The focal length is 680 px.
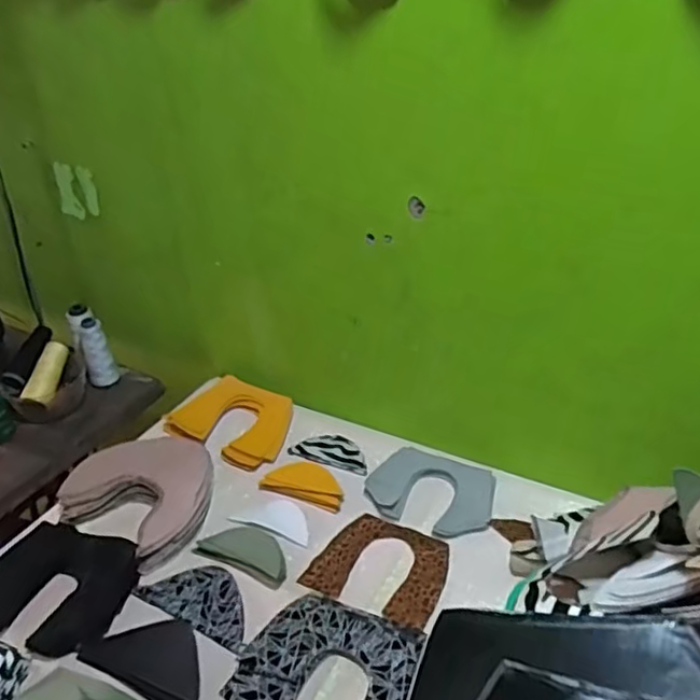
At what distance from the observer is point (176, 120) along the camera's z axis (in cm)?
87.2

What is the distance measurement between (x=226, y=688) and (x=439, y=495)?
1.061 feet

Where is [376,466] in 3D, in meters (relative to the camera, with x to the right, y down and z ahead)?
(0.034, 0.152, 0.876)

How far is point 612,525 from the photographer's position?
0.66 meters

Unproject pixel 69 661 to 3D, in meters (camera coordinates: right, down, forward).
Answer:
(-0.281, 0.313, 0.677)

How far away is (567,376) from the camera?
2.475ft

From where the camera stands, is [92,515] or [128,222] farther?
[128,222]

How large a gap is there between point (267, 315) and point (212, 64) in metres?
0.33

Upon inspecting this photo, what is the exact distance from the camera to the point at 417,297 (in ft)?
2.66

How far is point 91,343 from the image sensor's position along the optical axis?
1040mm

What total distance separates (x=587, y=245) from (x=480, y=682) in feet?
1.48

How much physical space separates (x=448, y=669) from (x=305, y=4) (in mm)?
619

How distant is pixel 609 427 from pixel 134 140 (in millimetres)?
721

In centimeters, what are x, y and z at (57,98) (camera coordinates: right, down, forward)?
(-41.7, -35.8, 96.2)

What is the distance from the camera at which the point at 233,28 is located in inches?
29.15

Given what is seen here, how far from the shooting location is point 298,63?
2.364 ft

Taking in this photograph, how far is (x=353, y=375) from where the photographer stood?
3.040 ft

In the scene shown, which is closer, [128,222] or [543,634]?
[543,634]

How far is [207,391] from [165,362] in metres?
0.16

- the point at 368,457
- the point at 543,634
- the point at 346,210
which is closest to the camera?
the point at 543,634

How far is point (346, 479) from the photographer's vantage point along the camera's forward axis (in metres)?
0.86

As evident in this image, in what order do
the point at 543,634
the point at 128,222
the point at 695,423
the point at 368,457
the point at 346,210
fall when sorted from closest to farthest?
the point at 543,634 → the point at 695,423 → the point at 346,210 → the point at 368,457 → the point at 128,222
